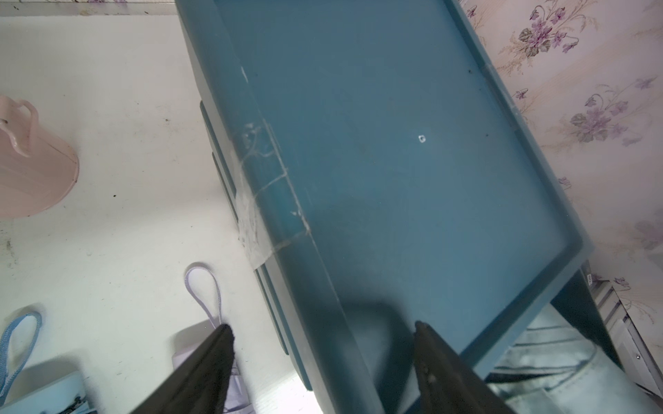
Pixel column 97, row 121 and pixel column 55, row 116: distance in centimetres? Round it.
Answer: 4 cm
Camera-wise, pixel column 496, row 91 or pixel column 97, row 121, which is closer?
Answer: pixel column 496, row 91
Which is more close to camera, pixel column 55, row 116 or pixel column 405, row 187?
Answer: pixel column 405, row 187
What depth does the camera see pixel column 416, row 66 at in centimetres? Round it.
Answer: 14 cm
